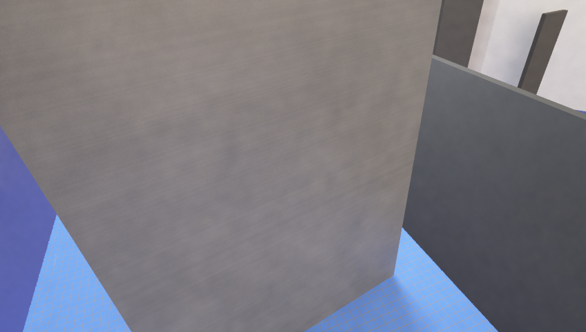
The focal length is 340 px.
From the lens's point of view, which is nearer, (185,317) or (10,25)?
(10,25)

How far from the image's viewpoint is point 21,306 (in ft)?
4.739

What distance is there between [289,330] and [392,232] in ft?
0.569

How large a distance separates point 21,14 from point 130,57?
0.047 metres

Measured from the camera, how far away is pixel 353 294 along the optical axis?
44.9cm

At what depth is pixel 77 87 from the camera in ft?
0.568

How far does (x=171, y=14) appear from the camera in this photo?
0.180 m

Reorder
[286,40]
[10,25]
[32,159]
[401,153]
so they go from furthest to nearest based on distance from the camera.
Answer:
[401,153] > [286,40] > [32,159] > [10,25]

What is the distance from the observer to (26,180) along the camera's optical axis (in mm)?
2217

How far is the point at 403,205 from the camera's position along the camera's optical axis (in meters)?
0.406

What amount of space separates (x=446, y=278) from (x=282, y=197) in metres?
0.321

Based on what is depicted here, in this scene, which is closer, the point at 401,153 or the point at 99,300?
the point at 401,153

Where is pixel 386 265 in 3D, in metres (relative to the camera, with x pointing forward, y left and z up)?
(0.459, -0.127, -0.135)

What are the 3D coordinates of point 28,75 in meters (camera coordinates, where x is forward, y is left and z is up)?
(0.161, 0.126, 0.043)

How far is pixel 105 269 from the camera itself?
0.763 ft

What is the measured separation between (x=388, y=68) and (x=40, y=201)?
7.824 ft

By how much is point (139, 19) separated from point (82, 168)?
0.090 m

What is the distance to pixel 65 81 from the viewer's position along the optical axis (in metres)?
0.169

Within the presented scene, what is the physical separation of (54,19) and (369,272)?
41.2 centimetres

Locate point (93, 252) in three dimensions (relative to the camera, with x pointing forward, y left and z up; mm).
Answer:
(222, 131, -57)

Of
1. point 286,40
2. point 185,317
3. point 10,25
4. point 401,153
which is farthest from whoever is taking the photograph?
point 401,153

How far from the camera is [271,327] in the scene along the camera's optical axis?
381 millimetres
